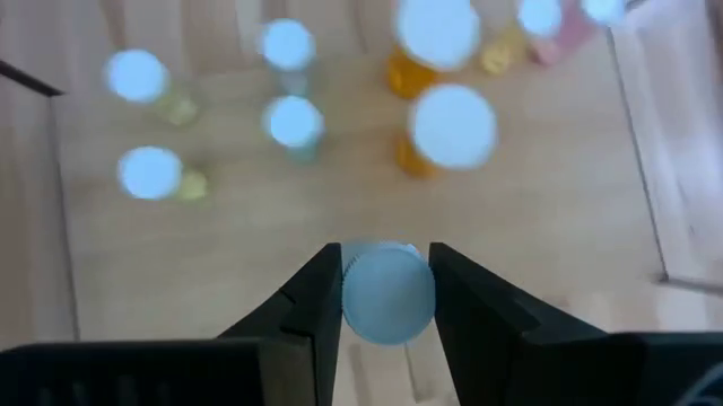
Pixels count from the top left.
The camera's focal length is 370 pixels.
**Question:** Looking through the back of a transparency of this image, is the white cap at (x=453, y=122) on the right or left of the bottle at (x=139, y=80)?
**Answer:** left

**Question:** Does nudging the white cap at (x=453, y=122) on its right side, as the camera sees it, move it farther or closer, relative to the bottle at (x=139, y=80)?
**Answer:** closer

